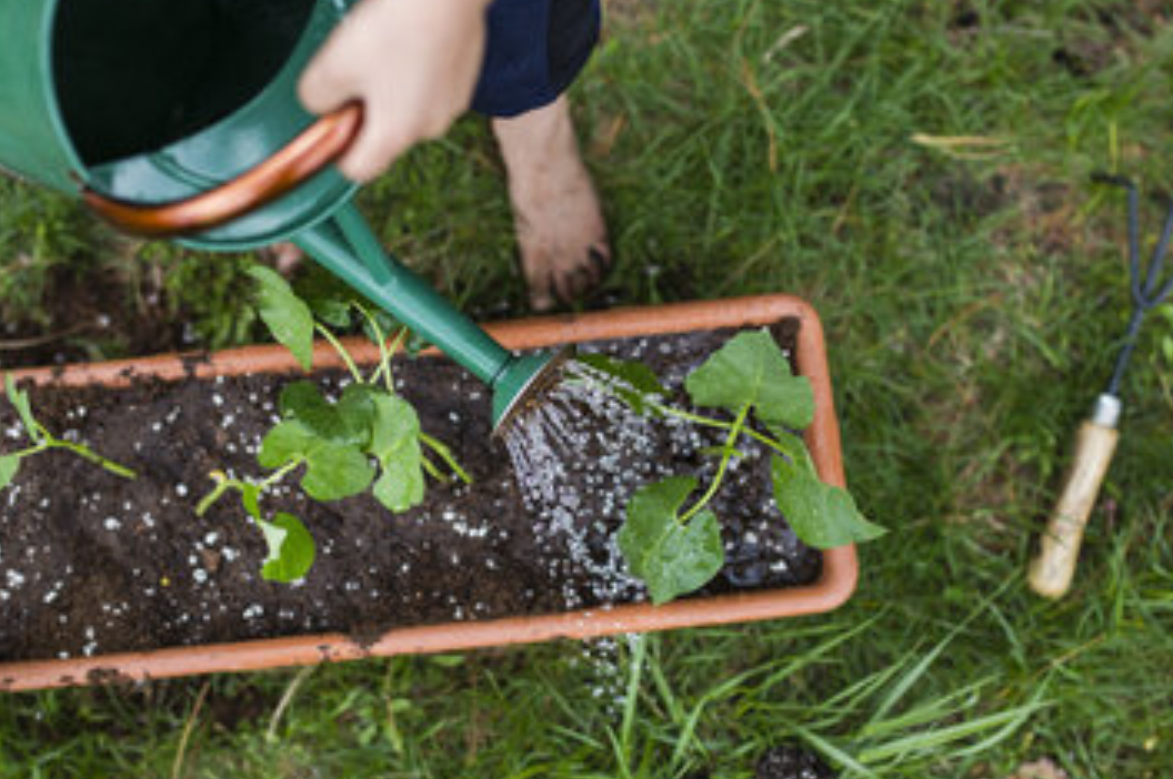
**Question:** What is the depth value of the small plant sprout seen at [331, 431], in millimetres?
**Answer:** About 782 mm.

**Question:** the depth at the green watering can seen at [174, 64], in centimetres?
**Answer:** About 68.1 cm.

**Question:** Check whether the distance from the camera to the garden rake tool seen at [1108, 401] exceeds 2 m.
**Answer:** No.

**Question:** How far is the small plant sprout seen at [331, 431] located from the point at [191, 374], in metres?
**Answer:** About 0.193 m.

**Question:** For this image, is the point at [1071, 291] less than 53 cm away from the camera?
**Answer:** No.

